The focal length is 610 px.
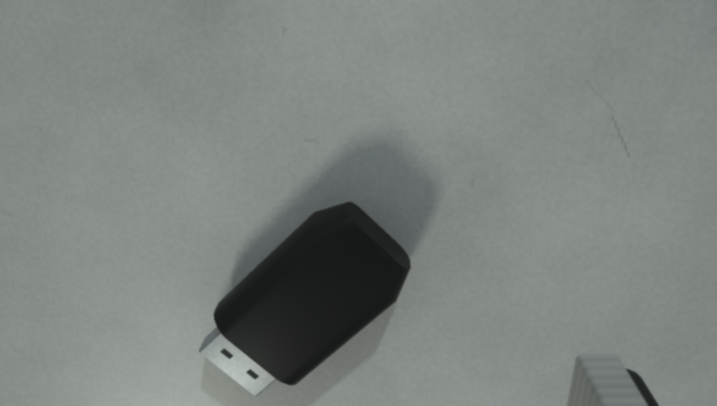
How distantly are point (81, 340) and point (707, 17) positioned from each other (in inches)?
5.10

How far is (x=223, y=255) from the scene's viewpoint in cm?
11.6

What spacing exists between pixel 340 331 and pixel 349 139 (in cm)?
3.4

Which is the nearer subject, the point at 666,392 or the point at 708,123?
the point at 708,123

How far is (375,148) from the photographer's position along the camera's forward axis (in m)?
0.107

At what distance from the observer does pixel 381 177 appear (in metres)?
0.109

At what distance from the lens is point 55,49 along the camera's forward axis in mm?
103

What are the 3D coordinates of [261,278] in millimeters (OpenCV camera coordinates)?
(-17, 13, 107)

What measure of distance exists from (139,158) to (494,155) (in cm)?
6.3

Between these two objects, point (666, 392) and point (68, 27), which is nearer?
point (68, 27)

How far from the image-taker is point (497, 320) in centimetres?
11.9

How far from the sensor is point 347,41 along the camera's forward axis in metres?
0.100

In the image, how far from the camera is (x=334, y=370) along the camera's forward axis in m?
0.125

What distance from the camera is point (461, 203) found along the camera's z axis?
0.110m

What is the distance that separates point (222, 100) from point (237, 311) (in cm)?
3.7

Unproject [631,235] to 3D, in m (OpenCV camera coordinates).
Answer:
(0.050, 0.006, 0.111)
